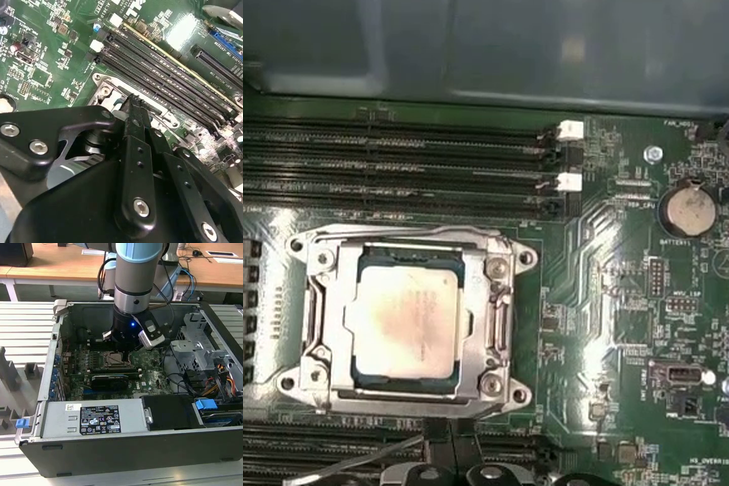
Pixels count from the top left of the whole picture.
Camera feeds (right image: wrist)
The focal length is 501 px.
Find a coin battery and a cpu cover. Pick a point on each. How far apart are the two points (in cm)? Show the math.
Coin battery: pixel (689, 210), depth ~ 20.1 cm
Cpu cover: pixel (322, 307), depth ~ 19.8 cm
Gap in the image plane ~ 15.3 cm
Depth gap = 20.1 - 19.8 = 0.3 cm
Total distance = sqrt(gap in the image plane**2 + depth gap**2) = sqrt(15.3**2 + 0.3**2) = 15.3 cm
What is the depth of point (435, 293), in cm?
19.6
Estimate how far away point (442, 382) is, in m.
0.20
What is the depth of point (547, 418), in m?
0.20
